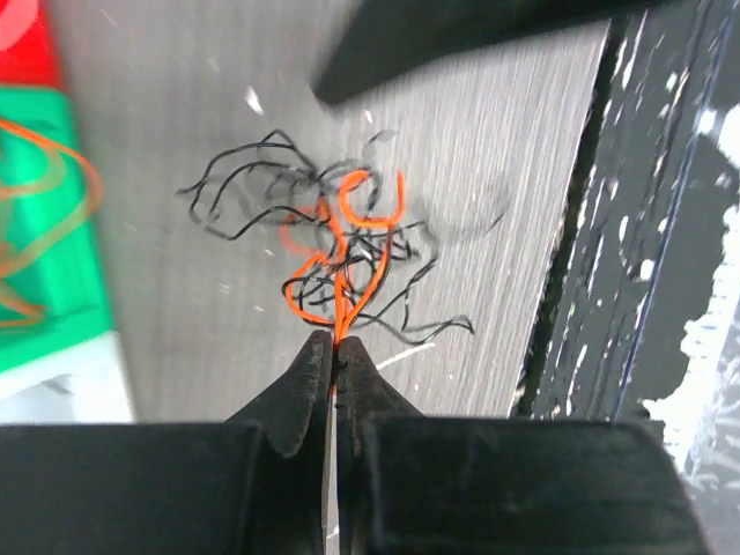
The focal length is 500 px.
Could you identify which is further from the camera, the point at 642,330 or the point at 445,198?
the point at 642,330

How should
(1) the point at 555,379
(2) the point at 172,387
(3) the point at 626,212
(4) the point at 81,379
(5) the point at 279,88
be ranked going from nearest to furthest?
(4) the point at 81,379 → (5) the point at 279,88 → (2) the point at 172,387 → (3) the point at 626,212 → (1) the point at 555,379

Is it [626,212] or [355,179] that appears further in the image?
[626,212]

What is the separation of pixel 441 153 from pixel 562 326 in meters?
0.140

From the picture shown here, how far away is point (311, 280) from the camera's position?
11.63 inches

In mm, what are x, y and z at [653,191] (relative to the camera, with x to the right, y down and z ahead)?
(175, -53, 319)

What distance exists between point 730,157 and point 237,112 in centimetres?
29.9

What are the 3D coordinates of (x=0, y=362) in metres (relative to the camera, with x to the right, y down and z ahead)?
(-0.160, 0.037, 0.205)

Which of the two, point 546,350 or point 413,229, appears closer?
point 413,229

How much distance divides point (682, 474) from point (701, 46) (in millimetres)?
290

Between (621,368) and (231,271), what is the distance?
0.264 m

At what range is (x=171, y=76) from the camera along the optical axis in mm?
257

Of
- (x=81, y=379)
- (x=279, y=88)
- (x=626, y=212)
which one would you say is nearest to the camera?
(x=81, y=379)

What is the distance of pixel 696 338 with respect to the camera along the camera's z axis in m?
0.348

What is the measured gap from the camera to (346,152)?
0.923 ft

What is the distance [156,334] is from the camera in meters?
0.287

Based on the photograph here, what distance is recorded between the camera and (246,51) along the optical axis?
0.260 metres

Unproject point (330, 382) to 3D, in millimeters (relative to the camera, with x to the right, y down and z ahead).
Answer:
(-8, 22, 103)

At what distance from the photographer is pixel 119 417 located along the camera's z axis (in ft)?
0.854

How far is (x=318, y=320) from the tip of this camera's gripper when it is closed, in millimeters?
155

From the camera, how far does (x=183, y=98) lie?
0.853 feet

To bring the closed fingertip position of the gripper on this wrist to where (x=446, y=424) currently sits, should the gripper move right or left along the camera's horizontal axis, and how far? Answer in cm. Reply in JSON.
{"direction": "right", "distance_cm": 1.7}

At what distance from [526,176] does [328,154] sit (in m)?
0.119

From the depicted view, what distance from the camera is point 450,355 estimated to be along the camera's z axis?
323 mm

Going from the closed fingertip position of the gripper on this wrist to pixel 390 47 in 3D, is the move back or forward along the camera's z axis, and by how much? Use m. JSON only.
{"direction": "back", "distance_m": 0.054}

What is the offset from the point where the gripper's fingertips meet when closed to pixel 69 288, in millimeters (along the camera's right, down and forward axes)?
(-133, -13, 83)

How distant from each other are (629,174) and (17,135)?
13.00 inches
